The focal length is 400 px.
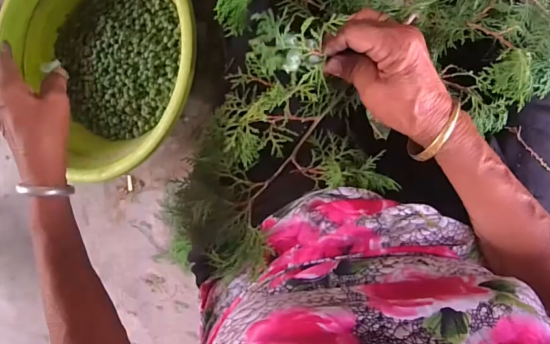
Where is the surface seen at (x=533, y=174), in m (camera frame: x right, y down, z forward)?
(0.239, 0.010, 0.320)

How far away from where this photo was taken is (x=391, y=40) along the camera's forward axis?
27.0cm

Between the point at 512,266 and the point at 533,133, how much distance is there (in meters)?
0.128

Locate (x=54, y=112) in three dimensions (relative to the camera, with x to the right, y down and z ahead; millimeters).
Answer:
(-181, -43, 291)

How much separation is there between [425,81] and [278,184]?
0.505ft

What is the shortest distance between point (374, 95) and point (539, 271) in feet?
0.641

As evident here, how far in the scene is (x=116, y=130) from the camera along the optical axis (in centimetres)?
79.4

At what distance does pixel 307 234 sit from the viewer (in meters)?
0.307

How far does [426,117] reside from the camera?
279 millimetres

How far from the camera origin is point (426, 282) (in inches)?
9.59

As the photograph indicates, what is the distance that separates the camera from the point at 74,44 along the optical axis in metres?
0.771

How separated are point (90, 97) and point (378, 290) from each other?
738 mm

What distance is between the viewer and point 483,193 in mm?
282

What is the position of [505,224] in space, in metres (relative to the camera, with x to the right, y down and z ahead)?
(0.178, 0.046, 0.276)

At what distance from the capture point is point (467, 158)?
0.280 meters

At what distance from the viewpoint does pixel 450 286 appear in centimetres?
23.3
